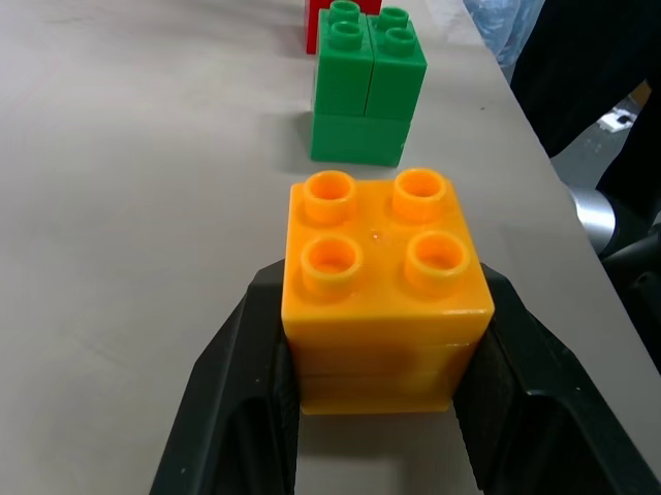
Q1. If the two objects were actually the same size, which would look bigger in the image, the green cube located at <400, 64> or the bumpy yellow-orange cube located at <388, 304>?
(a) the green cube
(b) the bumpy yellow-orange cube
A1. (b)

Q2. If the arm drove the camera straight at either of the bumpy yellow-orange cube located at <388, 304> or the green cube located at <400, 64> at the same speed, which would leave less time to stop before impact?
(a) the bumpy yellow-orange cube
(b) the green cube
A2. (a)

